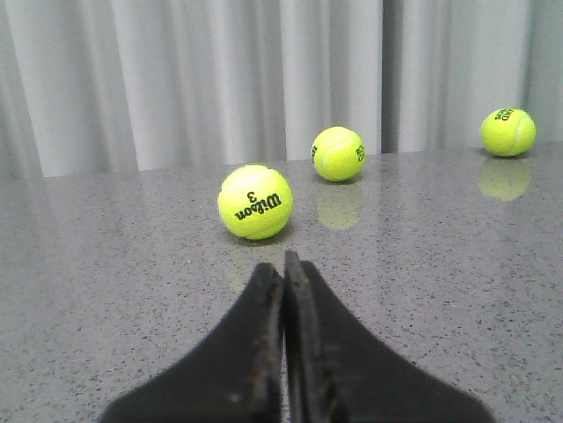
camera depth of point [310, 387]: 0.077 m.
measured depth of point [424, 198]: 0.475 m.
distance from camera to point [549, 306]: 0.277 m.
